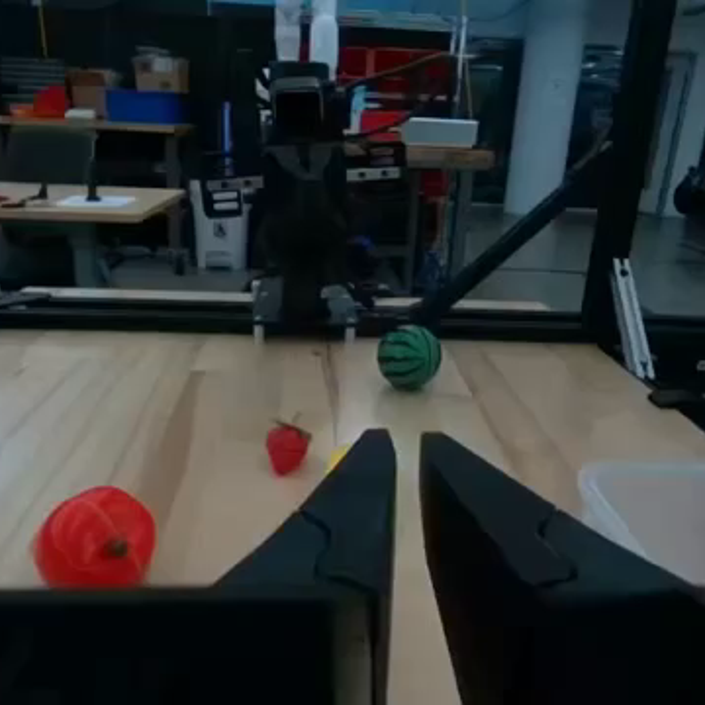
For alignment with the tomato, how should the TCP move across and up or down in its own frame?
[a] left 5.5 in; down 5.4 in
[b] right 5.5 in; up 5.4 in
[c] right 5.5 in; down 5.4 in
[d] left 5.5 in; up 5.4 in

[a]

What's the remaining forward stroke to the tomato?
[a] 6.7 in
[b] 37.5 in
[c] 21.2 in
[d] 11.9 in

[a]

